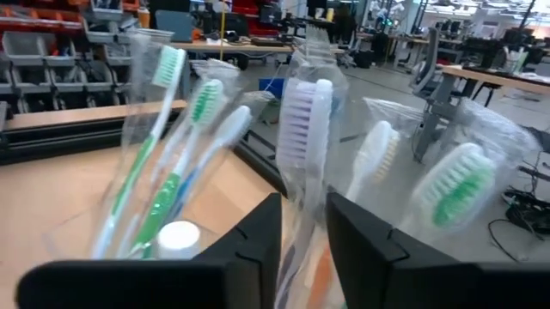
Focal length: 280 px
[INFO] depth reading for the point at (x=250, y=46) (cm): 227.1
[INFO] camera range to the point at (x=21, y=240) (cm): 25.3
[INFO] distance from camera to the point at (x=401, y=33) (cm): 538.7
